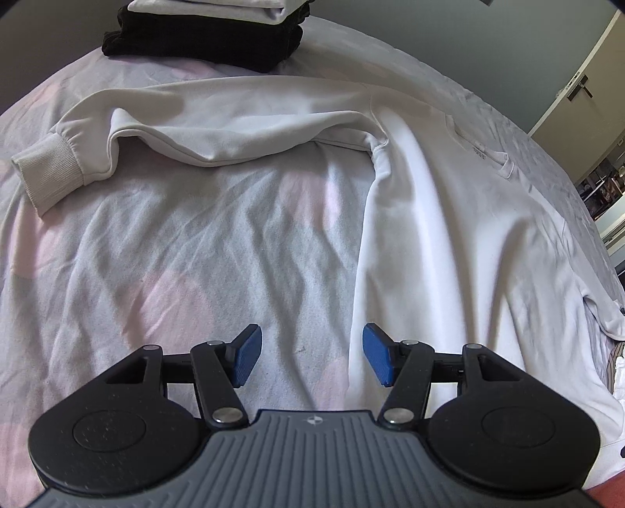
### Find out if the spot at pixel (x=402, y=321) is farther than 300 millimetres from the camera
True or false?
false

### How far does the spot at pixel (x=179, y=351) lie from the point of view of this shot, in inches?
around 6.7 inches

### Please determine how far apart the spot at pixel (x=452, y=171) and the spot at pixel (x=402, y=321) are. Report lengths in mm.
around 282 millimetres

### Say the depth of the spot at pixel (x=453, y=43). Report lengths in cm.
around 126.9 centimetres

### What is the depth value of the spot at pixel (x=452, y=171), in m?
around 0.393 metres

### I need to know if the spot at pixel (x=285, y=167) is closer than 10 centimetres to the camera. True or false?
false

